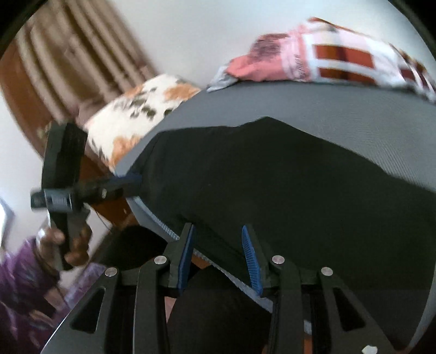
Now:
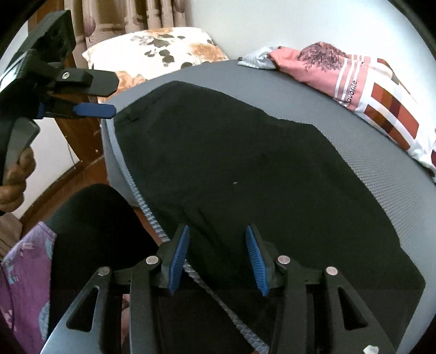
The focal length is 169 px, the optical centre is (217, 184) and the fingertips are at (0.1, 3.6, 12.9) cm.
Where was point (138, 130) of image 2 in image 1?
[146, 178]
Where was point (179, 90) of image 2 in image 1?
[165, 137]
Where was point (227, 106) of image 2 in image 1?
[200, 136]
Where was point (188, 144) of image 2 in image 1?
[180, 174]
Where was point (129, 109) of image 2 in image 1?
[135, 166]
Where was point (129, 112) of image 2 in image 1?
[135, 167]
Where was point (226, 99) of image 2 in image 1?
[198, 130]
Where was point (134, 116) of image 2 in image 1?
[140, 169]
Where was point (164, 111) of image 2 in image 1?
[159, 157]
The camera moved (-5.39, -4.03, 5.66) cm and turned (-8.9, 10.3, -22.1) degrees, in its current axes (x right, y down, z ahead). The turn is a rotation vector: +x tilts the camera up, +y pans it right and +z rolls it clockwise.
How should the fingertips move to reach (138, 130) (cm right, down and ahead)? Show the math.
In image 1: (146, 178)
Lens distortion: too large to triangulate
Depth ≈ 22.3 cm
Right of the camera ≈ -11.8 cm
Down from the camera ≈ -8.1 cm
Offset = (right, down, depth) - fingertips = (-11.8, -8.1, 22.3) - (0.1, 3.6, 12.9) = (-11.9, -11.7, 9.4) cm
Between the fingers? no
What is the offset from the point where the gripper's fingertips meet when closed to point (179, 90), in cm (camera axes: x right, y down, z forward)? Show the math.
In image 1: (165, 137)
Lens distortion: too large to triangulate
Depth ≈ 25.9 cm
Right of the camera ≈ -6.7 cm
Down from the camera ≈ -16.8 cm
Offset = (right, down, depth) - fingertips = (-6.7, -16.8, 25.9) - (0.1, 3.6, 12.9) = (-6.8, -20.4, 13.0) cm
Between the fingers? no
